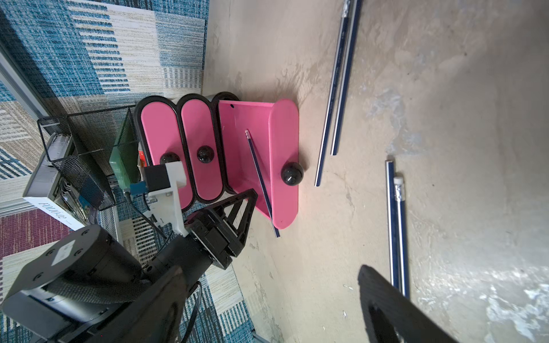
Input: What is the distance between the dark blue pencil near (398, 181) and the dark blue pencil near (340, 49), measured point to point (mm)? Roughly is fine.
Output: 130 millimetres.
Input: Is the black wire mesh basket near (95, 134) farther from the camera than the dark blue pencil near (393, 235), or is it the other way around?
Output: The black wire mesh basket.
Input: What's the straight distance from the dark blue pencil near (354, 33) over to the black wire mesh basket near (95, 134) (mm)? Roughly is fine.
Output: 768 millimetres.
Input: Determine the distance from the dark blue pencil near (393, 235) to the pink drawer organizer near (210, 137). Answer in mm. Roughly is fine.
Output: 323 millimetres.
